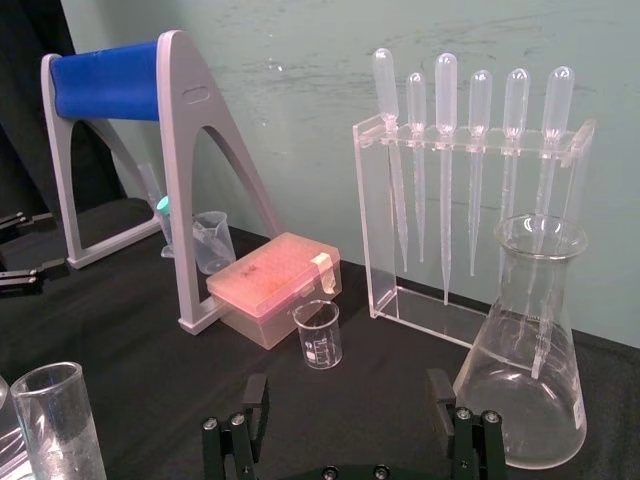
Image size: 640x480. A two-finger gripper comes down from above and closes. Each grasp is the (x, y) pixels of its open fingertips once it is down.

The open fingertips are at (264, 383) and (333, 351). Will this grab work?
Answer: No

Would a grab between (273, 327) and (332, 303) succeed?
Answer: No

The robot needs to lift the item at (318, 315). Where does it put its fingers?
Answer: [[287, 346], [354, 332]]

